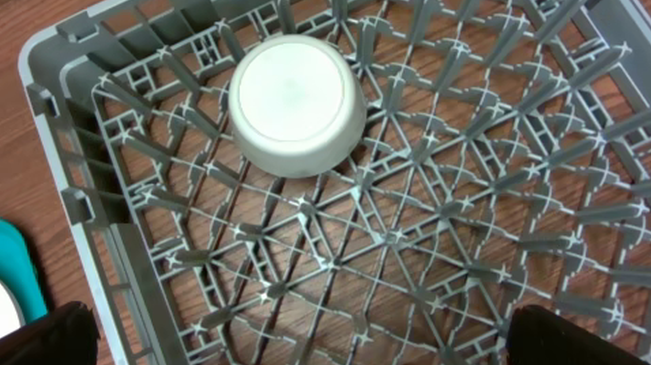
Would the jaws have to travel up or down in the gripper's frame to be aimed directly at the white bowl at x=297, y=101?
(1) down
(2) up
(1)
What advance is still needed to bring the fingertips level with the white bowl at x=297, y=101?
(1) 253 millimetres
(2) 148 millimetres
(1)
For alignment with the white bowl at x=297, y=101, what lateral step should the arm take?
Left 4 millimetres.
